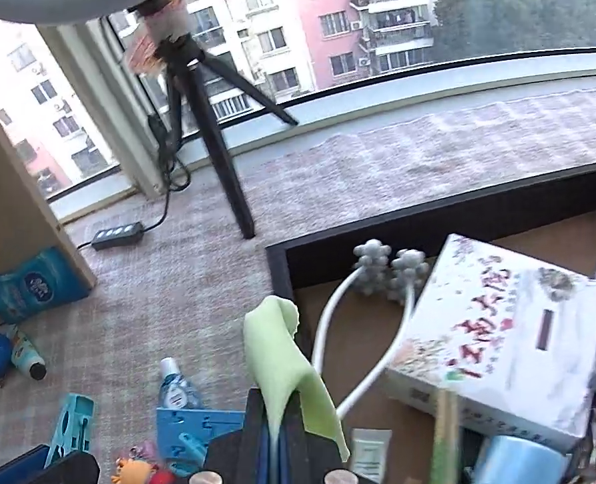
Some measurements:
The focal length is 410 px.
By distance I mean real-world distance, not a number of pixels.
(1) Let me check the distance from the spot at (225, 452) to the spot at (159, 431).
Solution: 203 millimetres
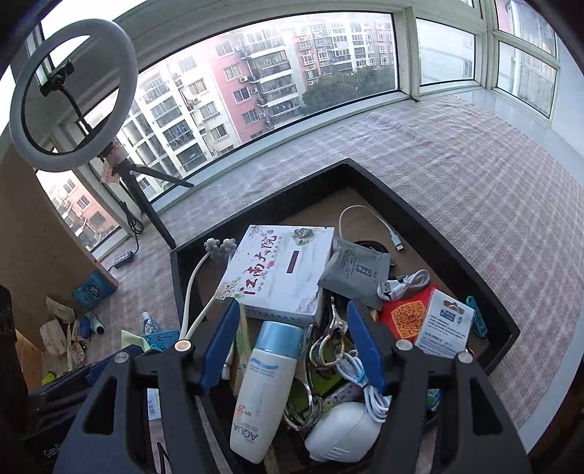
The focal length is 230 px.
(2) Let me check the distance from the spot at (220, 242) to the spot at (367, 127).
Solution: 430 millimetres
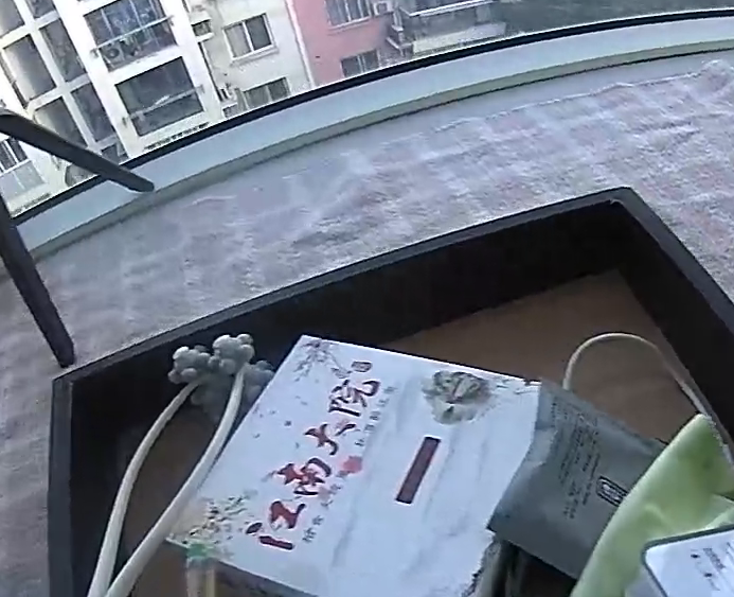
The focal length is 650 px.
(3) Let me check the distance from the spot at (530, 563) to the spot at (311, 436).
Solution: 100 millimetres
